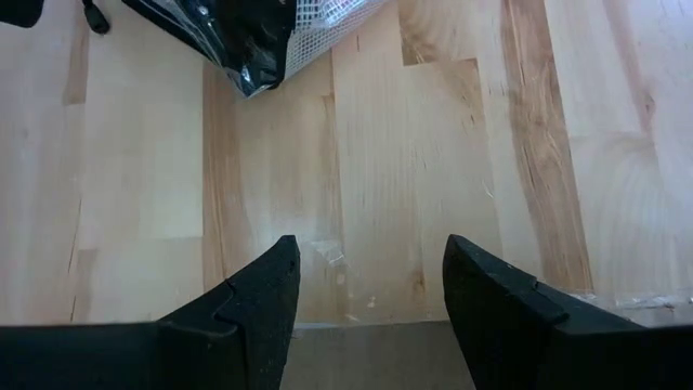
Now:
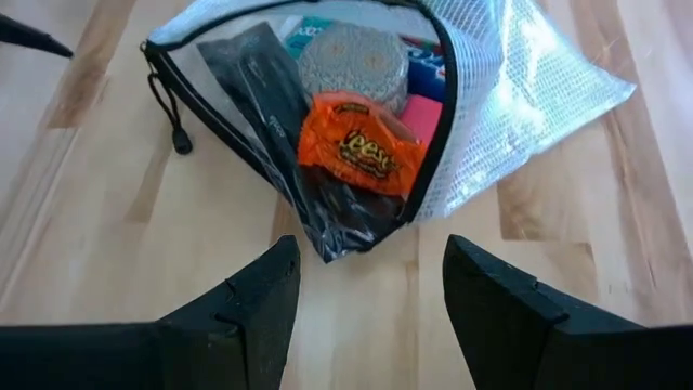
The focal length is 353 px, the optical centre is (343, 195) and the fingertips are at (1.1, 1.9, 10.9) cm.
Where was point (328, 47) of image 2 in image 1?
out of view
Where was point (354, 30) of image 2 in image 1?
out of view
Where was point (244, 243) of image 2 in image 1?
[179, 108]
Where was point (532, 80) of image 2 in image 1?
out of view
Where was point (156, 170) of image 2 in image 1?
[80, 54]
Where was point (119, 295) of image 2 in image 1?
[71, 185]
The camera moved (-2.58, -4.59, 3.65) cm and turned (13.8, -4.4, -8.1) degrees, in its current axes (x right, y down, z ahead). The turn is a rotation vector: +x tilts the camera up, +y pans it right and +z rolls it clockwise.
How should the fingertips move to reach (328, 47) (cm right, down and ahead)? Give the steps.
Same point in image 1: out of view, so can't triangulate
Depth by eye ~ 19.4 cm
Right of the camera = (x - centre x) * depth / focal length = (328 - 343) * 19.4 / 353 = -0.8 cm
Down from the camera = (y - centre y) * depth / focal length = (47 - 195) * 19.4 / 353 = -8.1 cm
Offset = (right, down, depth) - fingertips = (-0.8, -8.1, 19.4) - (1.1, 1.9, 10.9) = (-1.9, -10.0, 8.5) cm
Between the fingers? no
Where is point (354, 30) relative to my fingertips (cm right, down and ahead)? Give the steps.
Same point in image 1: out of view, so can't triangulate
Depth by eye ~ 19.4 cm
Right of the camera = (x - centre x) * depth / focal length = (354 - 343) * 19.4 / 353 = 0.6 cm
Down from the camera = (y - centre y) * depth / focal length = (30 - 195) * 19.4 / 353 = -9.1 cm
Offset = (right, down, depth) - fingertips = (0.6, -9.1, 19.4) - (1.1, 1.9, 10.9) = (-0.5, -11.0, 8.5) cm
Between the fingers? no
